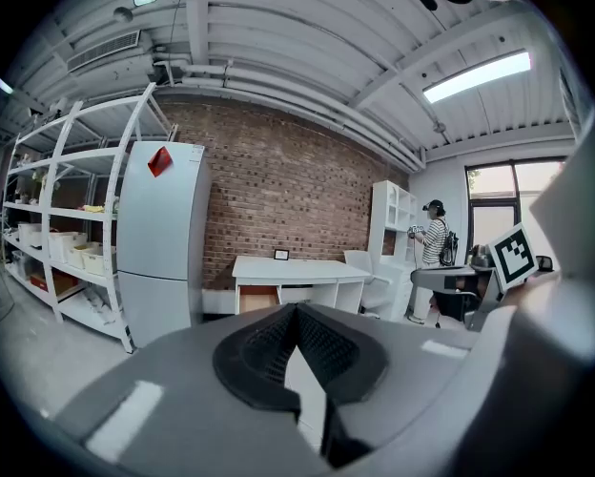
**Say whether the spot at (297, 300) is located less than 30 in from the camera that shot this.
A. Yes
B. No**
B. No

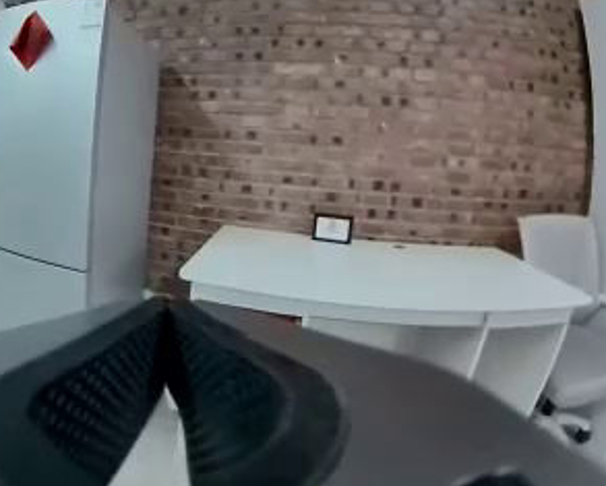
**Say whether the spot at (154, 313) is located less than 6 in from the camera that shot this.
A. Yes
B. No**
A. Yes

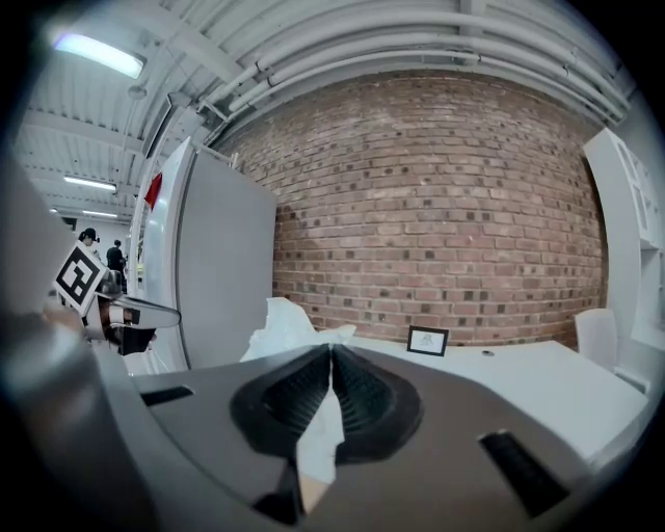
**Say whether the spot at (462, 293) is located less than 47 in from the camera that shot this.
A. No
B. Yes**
B. Yes

